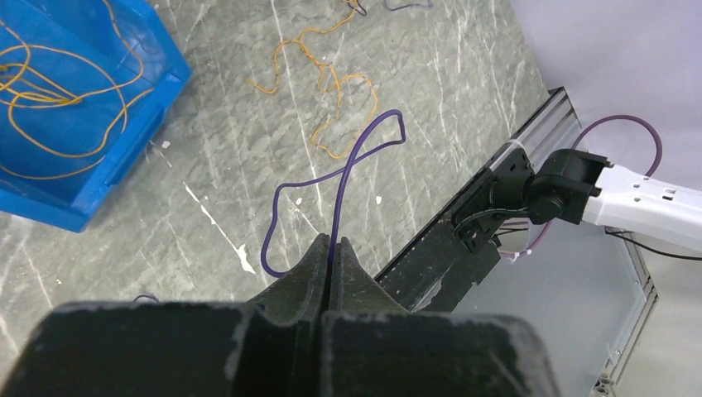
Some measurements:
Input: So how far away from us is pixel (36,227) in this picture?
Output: 284 millimeters or so.
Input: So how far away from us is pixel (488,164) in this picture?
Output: 558 millimeters or so.
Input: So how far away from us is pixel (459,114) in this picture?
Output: 530 millimeters or so.
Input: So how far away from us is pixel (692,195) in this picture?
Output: 379 millimeters or so.
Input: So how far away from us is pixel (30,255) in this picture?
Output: 281 millimeters or so.
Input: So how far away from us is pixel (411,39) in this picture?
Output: 489 millimeters or so.
